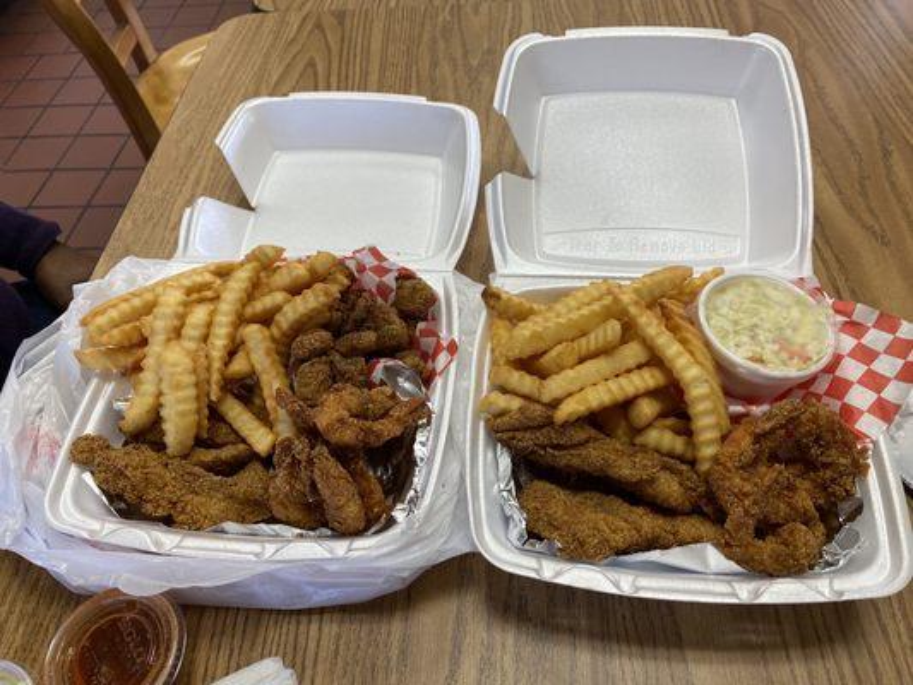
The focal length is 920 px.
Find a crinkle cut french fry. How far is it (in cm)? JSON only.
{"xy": [684, 377], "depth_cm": 47.0}
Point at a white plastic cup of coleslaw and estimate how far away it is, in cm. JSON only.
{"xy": [764, 334], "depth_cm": 50.6}
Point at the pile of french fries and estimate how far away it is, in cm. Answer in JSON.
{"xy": [213, 341], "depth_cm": 51.5}
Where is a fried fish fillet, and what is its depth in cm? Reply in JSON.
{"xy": [608, 463], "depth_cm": 46.9}
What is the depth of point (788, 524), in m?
0.448
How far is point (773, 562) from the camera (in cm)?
43.8
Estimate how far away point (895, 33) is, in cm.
77.2
